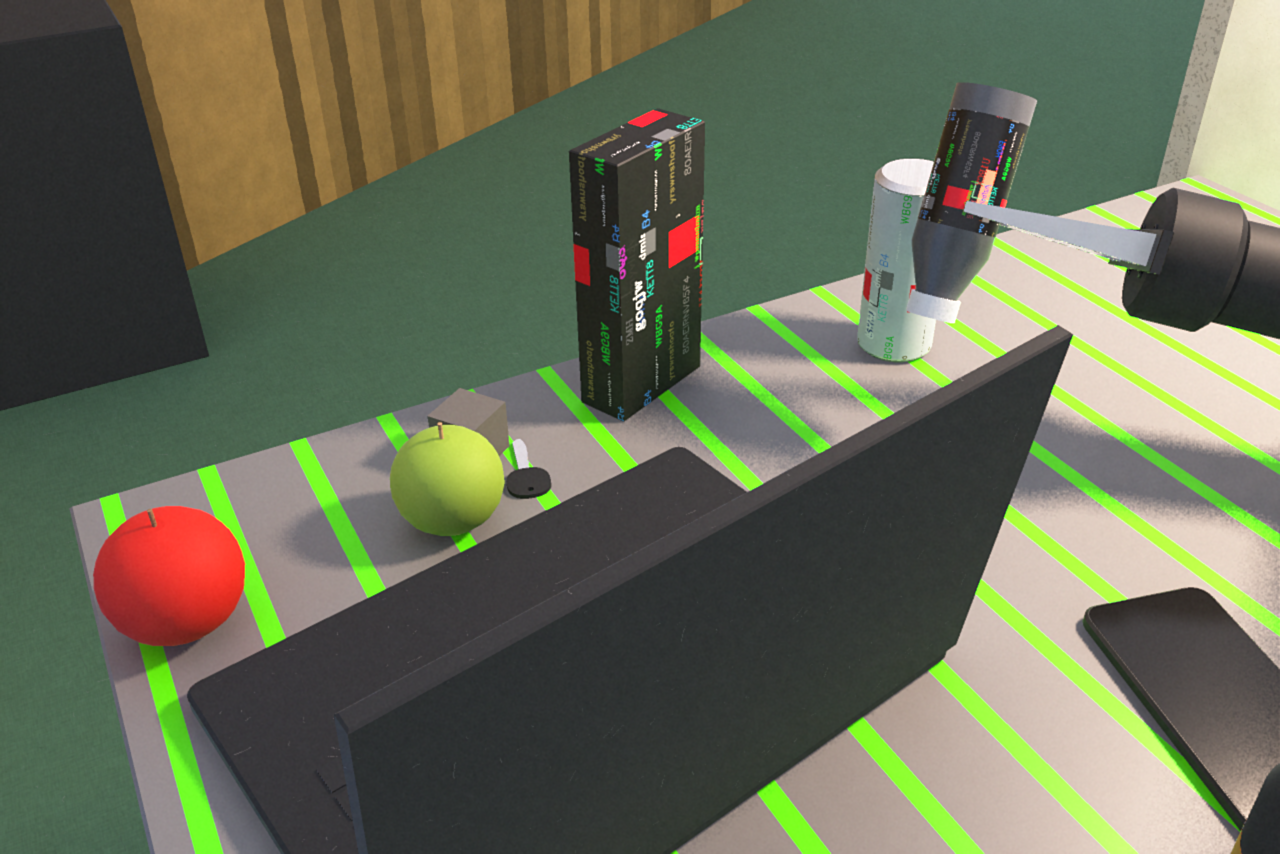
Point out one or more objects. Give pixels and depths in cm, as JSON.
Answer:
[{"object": "bottle", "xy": [961, 178], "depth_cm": 68.5}, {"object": "key", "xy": [527, 476], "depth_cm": 73.6}]

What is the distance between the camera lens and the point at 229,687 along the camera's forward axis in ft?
1.927

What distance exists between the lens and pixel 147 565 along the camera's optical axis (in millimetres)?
586

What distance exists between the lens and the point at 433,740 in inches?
13.65

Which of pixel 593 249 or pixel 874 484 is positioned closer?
pixel 874 484

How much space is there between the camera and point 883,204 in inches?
30.69

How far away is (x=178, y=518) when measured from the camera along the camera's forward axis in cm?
60.8

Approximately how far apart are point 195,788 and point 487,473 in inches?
8.68

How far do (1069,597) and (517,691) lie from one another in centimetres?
39.5

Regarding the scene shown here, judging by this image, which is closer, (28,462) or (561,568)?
(561,568)

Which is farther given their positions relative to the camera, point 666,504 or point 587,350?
point 587,350

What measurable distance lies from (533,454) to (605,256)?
0.135 metres

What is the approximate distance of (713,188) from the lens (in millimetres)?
3332

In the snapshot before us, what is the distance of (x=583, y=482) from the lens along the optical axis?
2.412 ft

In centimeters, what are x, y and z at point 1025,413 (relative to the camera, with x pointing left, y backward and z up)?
(-16.0, -49.3, 0.6)

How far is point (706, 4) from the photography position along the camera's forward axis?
14.832ft

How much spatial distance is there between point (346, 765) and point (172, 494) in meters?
0.449

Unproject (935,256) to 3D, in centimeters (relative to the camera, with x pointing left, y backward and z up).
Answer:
(-17.4, -69.8, 10.0)
